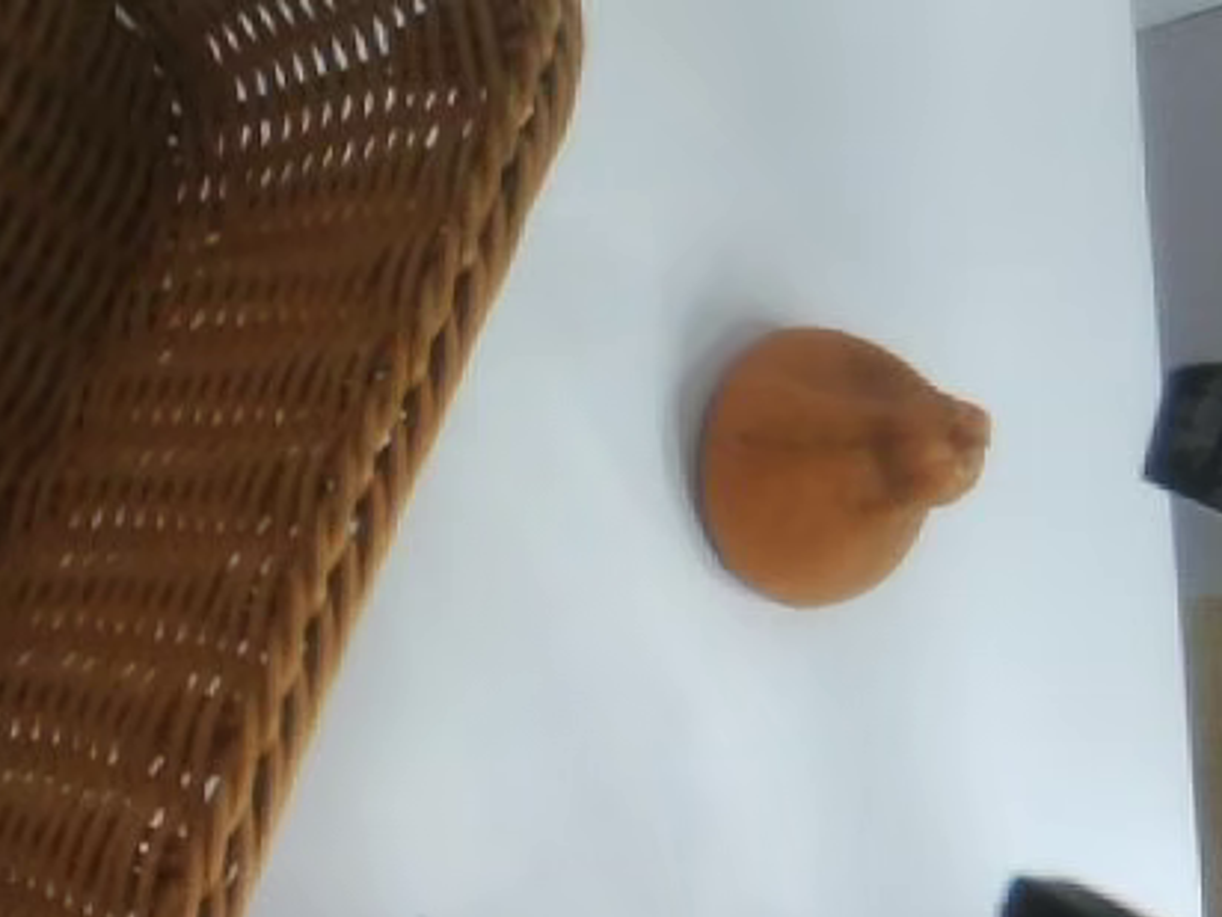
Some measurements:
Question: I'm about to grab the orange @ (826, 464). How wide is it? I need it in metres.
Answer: about 0.074 metres

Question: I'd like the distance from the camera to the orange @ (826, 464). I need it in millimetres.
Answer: about 443 millimetres

